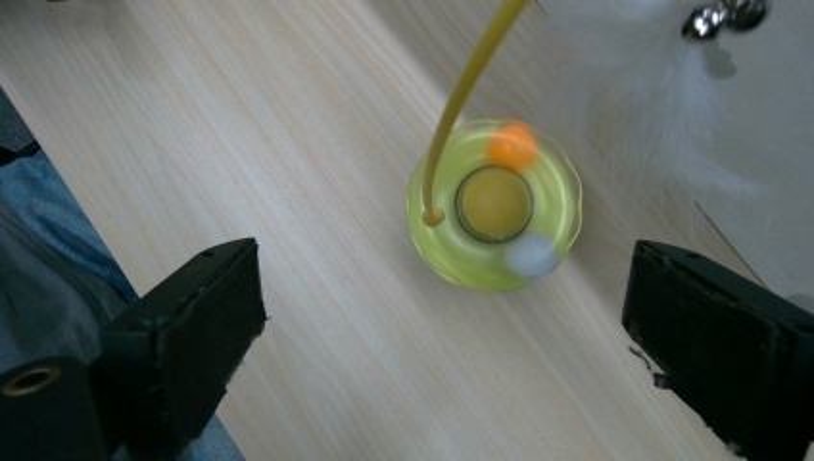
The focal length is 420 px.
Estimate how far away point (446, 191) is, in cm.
20.5
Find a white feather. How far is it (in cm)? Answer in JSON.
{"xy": [663, 123], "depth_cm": 24.5}
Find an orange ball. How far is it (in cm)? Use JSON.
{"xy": [513, 146], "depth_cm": 19.9}
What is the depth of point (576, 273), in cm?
24.9
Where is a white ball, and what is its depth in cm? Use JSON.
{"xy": [532, 256], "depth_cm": 19.8}
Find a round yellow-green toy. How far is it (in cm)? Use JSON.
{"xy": [494, 204], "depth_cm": 20.1}
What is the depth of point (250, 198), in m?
0.270
